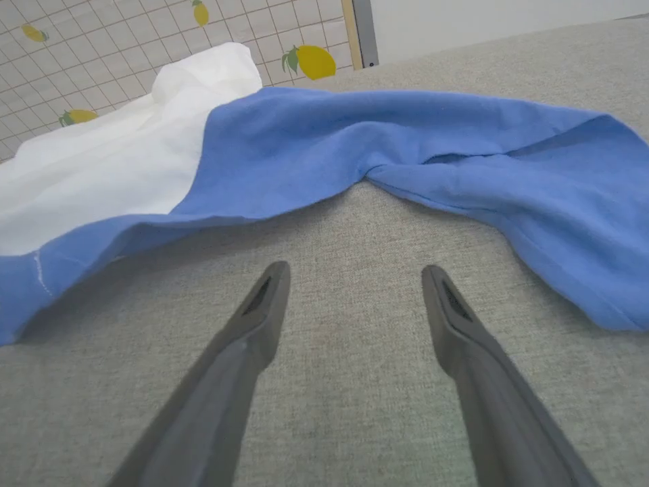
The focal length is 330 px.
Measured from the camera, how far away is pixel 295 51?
0.750 metres

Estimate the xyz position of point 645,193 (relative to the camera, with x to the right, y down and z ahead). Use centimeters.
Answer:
(13.7, -2.1, 13.1)

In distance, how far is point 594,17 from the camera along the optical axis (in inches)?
32.87

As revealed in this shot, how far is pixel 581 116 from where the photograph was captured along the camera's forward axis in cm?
15.4

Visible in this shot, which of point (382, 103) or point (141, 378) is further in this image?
point (382, 103)

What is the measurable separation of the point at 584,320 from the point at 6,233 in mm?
297

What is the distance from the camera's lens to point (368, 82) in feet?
0.949

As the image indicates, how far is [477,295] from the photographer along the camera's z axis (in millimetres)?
128

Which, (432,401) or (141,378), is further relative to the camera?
(141,378)

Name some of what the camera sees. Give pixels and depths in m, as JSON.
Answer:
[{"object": "tiles", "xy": [11, 61], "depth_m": 0.745}]

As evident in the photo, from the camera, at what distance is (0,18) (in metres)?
0.681

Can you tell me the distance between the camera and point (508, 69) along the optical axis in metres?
0.247

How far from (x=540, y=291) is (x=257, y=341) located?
4.22 inches

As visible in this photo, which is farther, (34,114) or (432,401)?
(34,114)

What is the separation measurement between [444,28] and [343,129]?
92.7 cm

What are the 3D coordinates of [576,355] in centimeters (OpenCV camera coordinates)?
(8.4, 3.7, 10.5)

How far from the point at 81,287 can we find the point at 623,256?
0.250 metres

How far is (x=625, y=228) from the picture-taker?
0.121 meters
